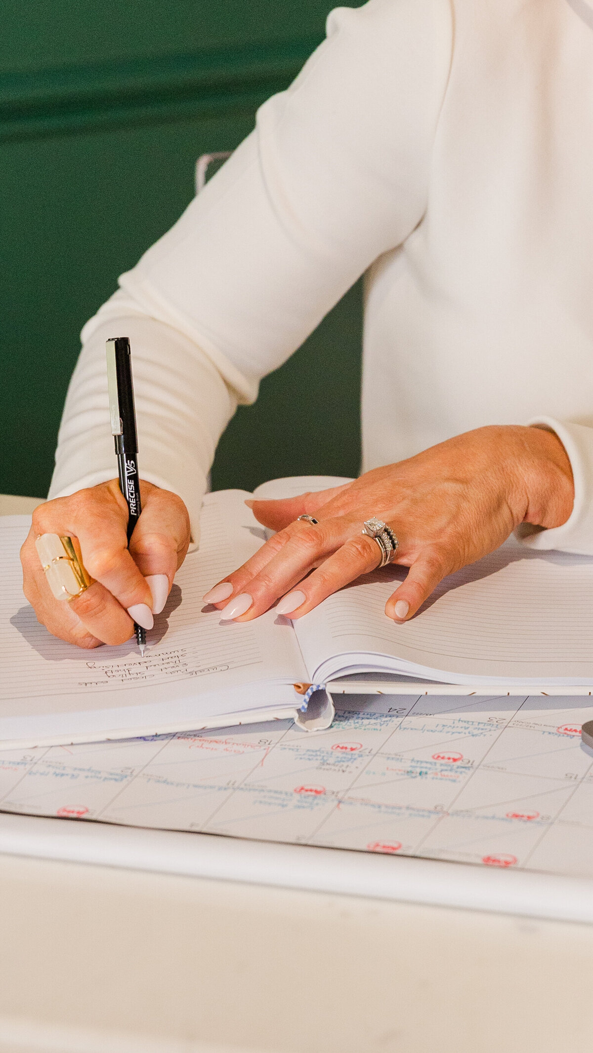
The camera's distance to the point at column 405, row 307 comes out to 756 millimeters.
Along the camera's viewing axis, the pen clip is 533 millimeters out.
Of the gold ring at pixel column 62, row 565 and the point at column 569, row 367, the lower depth value goes to the gold ring at pixel column 62, row 565.
Of the point at column 40, row 688 and the point at column 501, row 182, the camera is farther from the point at column 501, row 182.
